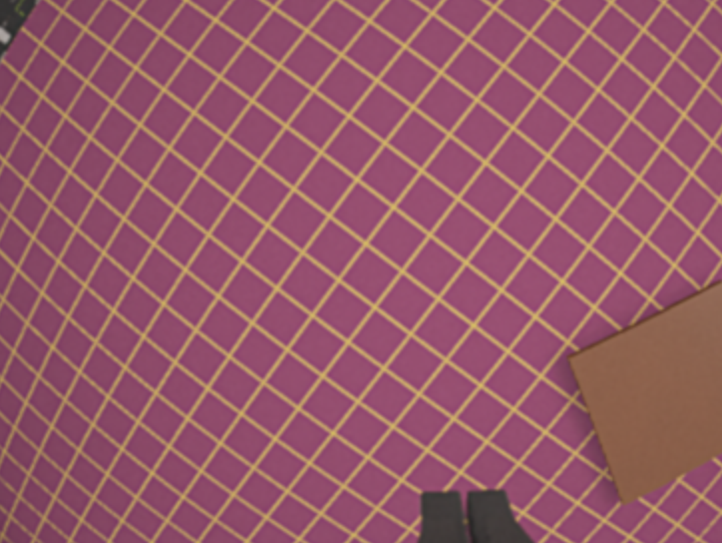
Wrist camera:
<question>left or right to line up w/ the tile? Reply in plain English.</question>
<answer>To reach the tile, the hand has to go right.</answer>
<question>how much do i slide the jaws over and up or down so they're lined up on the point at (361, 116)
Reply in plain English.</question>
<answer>In the wrist camera view, aligning the jaws with the point at (361, 116) takes a move of 1.1 inches left and 3.4 inches up.</answer>
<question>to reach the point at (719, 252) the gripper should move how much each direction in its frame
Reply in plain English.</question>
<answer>Reaching the point at (719, 252) means the fingers travel 4.3 inches right, 1.6 inches up and 4.1 inches forward.</answer>
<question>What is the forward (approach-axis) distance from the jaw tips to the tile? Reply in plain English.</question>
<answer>The remaining forward travel before the fingers are even with the tile is 3.9 inches.</answer>
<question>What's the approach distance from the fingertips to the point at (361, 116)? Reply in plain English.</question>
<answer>Depth-wise, along the approach, the point at (361, 116) lies in front of the fingers by 4.1 inches.</answer>
